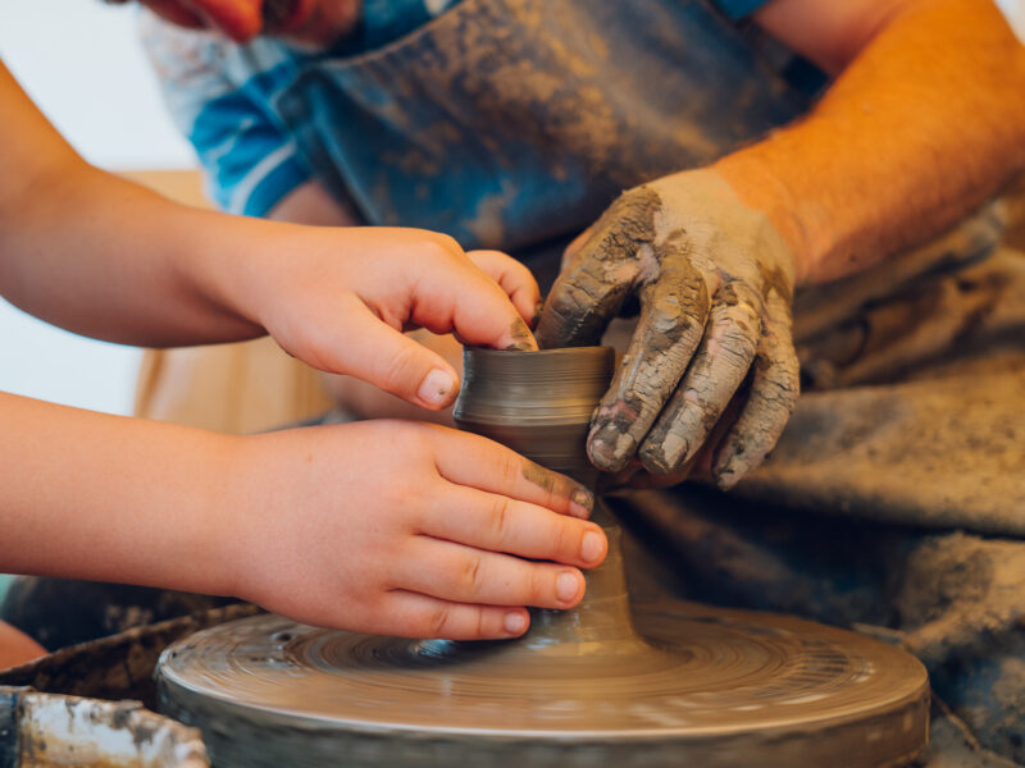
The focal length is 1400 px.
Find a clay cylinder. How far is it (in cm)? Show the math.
Position in the image: (555, 442)
Edge pixels: (524, 352), (601, 654)
Span in pixels = √((601 - 524)² + (654 - 352)²) = 312 px
True span ≈ 11.5 cm
Distance = focal length · true span / span in pixels = 1400 · 11.5 / 312 = 51.6 cm
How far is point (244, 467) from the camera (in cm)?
49.5
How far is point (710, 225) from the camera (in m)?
0.55
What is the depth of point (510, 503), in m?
0.49
